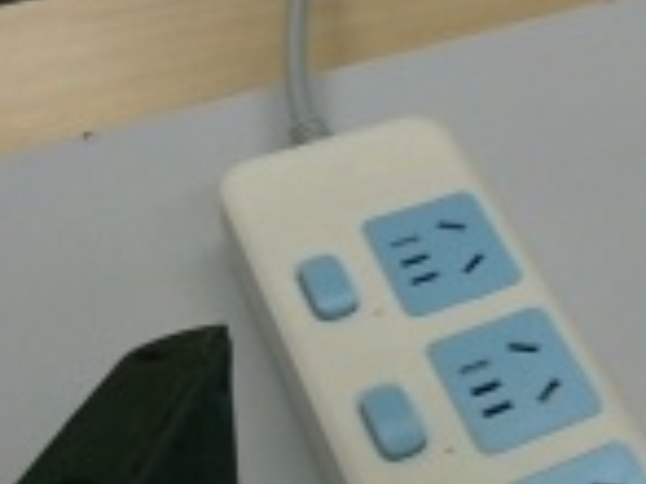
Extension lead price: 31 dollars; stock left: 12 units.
Q: how far apart the power strip at (476, 415) and pixel (199, 182)
A: approximately 12.8cm
Q: Camera-to-pixel (265, 239) range?
A: approximately 25.7cm
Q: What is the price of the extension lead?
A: 31 dollars.
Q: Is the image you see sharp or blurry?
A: Somewhat blurry.
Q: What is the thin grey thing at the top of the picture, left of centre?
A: It is an electrical cord.
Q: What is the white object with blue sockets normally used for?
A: It is used to supply electricity to several plugged-in devices at once.
Q: Straight-line distance, pixel (265, 239) to pixel (340, 371)?
A: approximately 4.4cm
Q: Would you say the power strip at (476, 415) sits under 41cm away from the camera? Write 1 for yes and 0 for no.
A: 1
